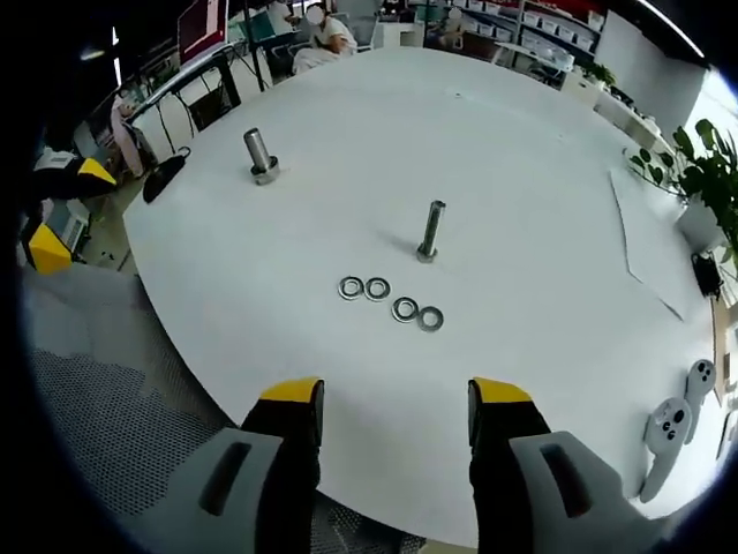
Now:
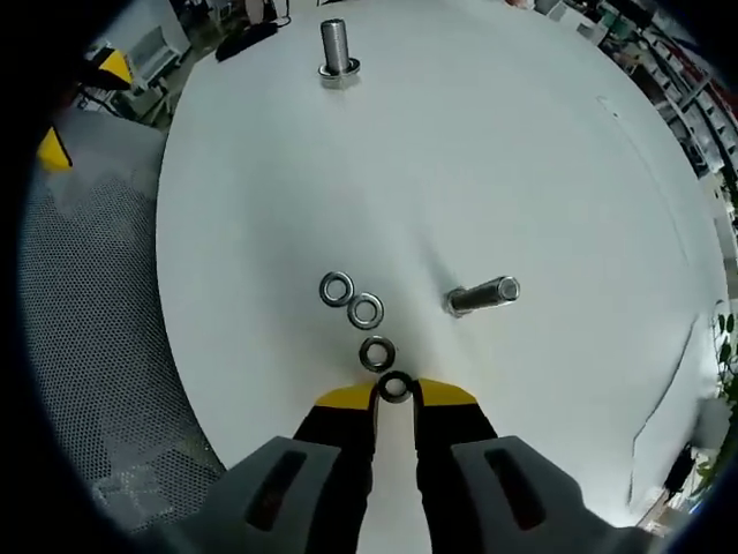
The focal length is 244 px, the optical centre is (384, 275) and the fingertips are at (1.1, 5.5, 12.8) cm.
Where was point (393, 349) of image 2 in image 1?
[409, 300]
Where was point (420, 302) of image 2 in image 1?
[404, 266]
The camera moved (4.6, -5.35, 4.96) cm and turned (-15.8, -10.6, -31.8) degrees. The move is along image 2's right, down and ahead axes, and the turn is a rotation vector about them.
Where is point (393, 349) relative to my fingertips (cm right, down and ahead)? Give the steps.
In image 1: (409, 300)
Lens distortion: small
Corrected for the turn = (409, 300) rotated by (15.8, 10.6, 31.8) degrees = (455, 258)
Parallax in y = 258 − 349 = -91 px
Pixels from centre = 258 − 275 = -17 px
Depth = (focal length × move down − pixels from centre × move ahead) / parallax = (244 × (-5.35) − (-17) × 4.96) / (-91) = (-1305.4 − (-84.32)) / (-91) = -1221.08 / (-91) = 13.4 cm
Right of the camera = (x − centre x) × depth / focal length = (393 − 384) × 13.4 / 244 = 0.5 cm
Down from the camera = (y − centre y) × depth / focal length = (349 − 275) × 13.4 / 244 = 4.1 cm
Offset = (right, down, depth) − fingertips = (0.5, 4.1, 13.4) − (1.1, 5.5, 12.8) = (-0.6, -1.4, 0.6) cm
Between the fingers? maybe
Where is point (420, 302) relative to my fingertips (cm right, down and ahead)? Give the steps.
In image 1: (404, 266)
Lens distortion: small
Corrected for the turn = (404, 266) rotated by (15.8, 10.6, 31.8) degrees = (472, 224)
Parallax in y = 224 − 302 = -78 px
Pixels from centre = 224 − 275 = -51 px
Depth = (focal length × move down − pixels from centre × move ahead) / parallax = (244 × (-5.35) − (-51) × 4.96) / (-78) = (-1305.4 − (-252.96)) / (-78) = -1052.44 / (-78) = 13.5 cm
Right of the camera = (x − centre x) × depth / focal length = (420 − 384) × 13.5 / 244 = 2.0 cm
Down from the camera = (y − centre y) × depth / focal length = (302 − 275) × 13.5 / 244 = 1.5 cm
Offset = (right, down, depth) − fingertips = (2.0, 1.5, 13.5) − (1.1, 5.5, 12.8) = (0.9, -4.0, 0.7) cm
Between the fingers? no
